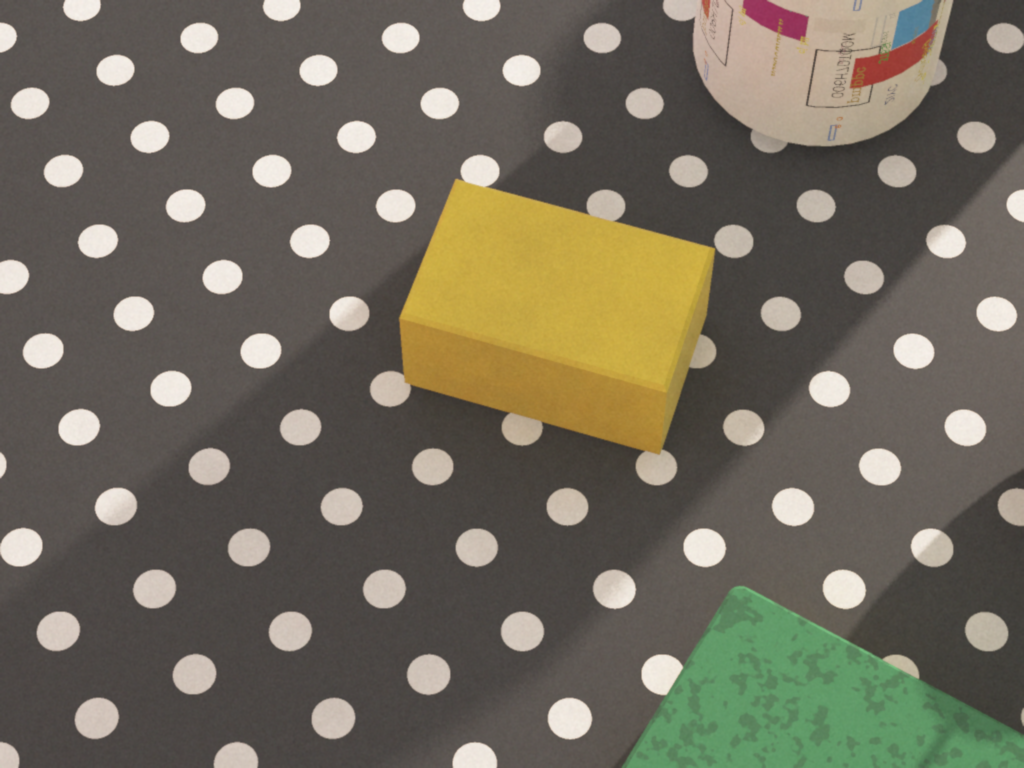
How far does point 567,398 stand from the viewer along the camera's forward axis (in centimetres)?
58.4

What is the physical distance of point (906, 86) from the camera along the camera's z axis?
623 millimetres

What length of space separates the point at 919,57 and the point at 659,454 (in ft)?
0.403

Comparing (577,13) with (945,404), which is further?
(577,13)

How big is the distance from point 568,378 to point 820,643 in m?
0.088

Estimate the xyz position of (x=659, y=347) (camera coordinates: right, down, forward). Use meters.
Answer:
(0.035, -0.009, 0.571)

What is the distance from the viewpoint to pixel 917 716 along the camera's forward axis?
0.532m

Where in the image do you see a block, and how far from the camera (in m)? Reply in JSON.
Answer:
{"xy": [556, 315], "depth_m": 0.576}

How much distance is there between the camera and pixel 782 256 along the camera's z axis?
624 mm

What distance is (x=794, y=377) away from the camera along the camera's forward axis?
1.988ft

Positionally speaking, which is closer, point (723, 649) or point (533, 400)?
point (723, 649)

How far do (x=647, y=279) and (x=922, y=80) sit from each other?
10.4cm

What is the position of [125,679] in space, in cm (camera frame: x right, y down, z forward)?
(-9.1, 6.9, 56.6)

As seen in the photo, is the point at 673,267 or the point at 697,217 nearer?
the point at 673,267

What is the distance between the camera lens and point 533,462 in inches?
23.39

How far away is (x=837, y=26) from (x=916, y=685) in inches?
6.44

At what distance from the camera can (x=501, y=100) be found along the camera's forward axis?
0.648 meters

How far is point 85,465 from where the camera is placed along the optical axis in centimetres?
59.4
